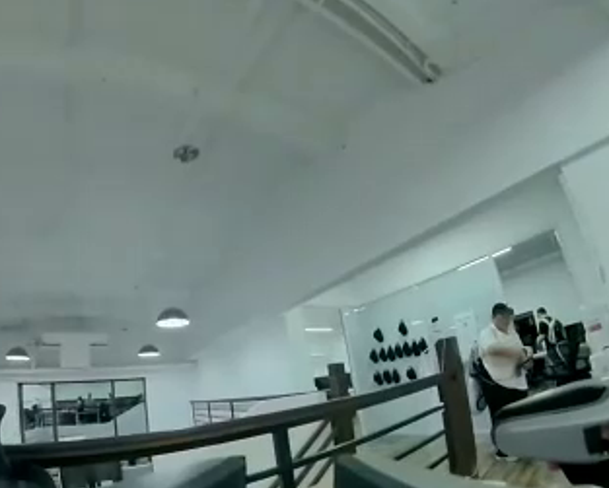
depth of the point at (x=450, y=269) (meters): 4.0
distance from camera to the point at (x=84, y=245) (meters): 3.4
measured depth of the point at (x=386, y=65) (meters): 2.5
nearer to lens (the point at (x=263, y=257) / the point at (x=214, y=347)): point at (x=263, y=257)
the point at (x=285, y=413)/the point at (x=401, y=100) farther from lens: point at (x=401, y=100)
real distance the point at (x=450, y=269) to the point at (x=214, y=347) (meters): 4.2
